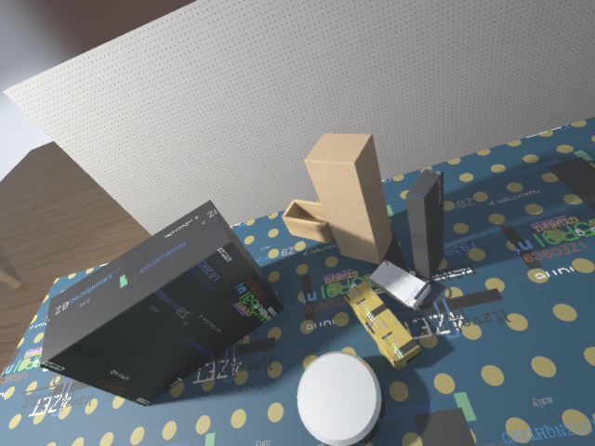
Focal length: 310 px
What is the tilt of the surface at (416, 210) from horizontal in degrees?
90

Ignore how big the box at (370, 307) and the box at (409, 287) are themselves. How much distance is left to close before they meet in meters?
0.010

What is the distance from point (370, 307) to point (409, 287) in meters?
0.055

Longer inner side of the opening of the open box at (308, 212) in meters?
0.070

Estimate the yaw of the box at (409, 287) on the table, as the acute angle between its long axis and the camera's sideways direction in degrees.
48

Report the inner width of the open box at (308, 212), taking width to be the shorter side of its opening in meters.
0.032

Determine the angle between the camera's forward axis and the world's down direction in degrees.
47

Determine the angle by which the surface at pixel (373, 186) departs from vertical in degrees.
0

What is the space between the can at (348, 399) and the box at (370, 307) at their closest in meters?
0.022

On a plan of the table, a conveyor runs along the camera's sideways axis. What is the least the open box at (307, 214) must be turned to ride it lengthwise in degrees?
29

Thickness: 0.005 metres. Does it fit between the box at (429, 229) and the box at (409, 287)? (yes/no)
Yes.

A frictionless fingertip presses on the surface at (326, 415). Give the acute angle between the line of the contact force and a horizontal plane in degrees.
90

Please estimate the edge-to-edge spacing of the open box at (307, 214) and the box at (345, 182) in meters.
0.023

